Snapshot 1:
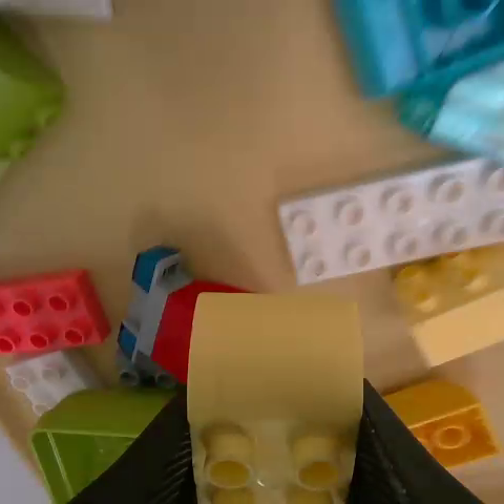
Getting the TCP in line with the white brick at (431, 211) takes fifty-six millimetres to the right and twenty-three millimetres up.
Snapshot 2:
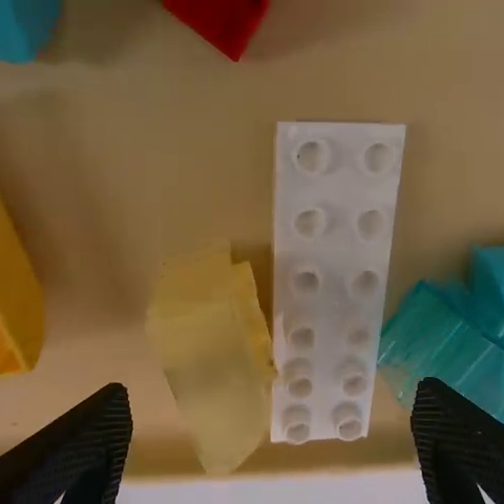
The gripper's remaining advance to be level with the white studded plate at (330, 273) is thirty millimetres.
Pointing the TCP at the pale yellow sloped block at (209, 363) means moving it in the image up.
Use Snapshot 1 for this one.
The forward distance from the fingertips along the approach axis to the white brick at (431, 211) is sixty-eight millimetres.
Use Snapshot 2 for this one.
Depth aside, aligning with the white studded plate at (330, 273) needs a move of sixteen millimetres to the right and eighteen millimetres up.
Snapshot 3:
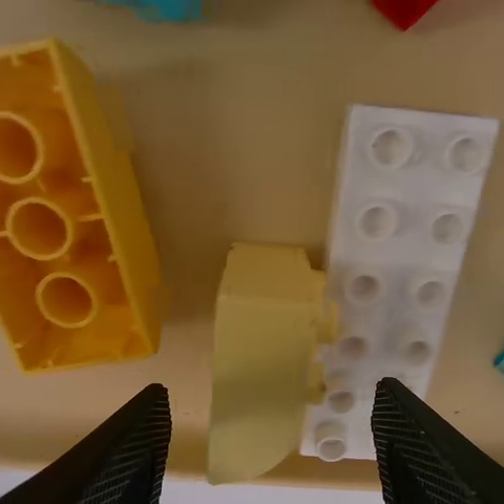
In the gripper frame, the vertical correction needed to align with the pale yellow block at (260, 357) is sixteen millimetres up.
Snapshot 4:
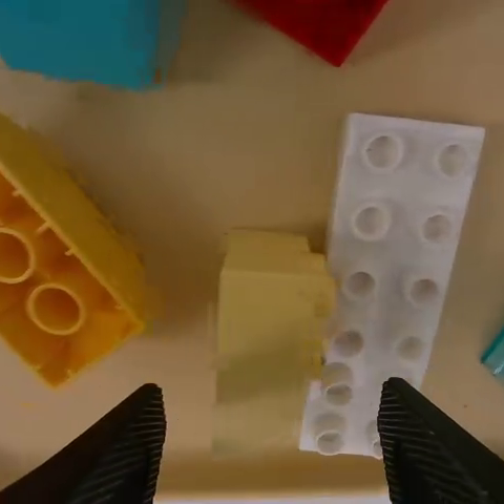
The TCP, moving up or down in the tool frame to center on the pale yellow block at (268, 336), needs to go seventeen millimetres up.
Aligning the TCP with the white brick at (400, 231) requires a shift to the right.
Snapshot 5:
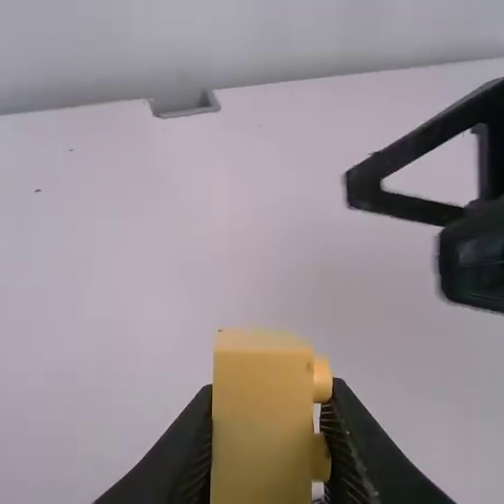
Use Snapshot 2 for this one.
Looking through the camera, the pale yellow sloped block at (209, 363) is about eighty-six millimetres away.
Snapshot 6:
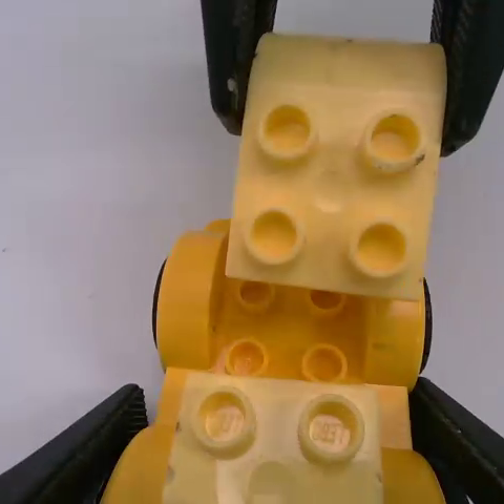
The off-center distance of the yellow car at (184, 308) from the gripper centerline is eighteen millimetres to the left.
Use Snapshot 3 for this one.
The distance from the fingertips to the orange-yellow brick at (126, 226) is fifty-two millimetres.
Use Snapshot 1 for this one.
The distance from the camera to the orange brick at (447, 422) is one hundred seventy-three millimetres.
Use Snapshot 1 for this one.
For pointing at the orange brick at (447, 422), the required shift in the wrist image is down.
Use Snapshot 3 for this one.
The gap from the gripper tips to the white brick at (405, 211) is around fifty-six millimetres.
